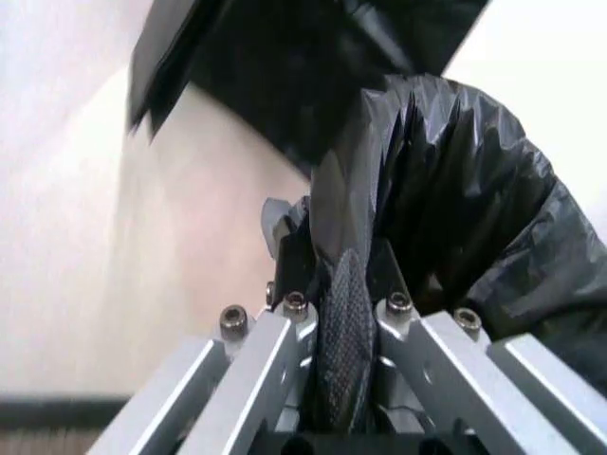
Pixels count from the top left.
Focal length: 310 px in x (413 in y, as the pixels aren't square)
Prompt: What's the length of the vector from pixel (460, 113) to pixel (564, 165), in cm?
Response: 49.1 centimetres.

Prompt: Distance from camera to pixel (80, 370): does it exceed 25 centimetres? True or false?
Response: True.

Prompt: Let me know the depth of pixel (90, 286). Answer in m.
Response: 0.325 metres.

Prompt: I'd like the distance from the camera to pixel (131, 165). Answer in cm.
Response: 28.4 centimetres.

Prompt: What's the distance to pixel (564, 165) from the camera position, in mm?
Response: 481 millimetres.

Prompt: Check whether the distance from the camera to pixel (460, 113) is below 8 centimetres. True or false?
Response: False.

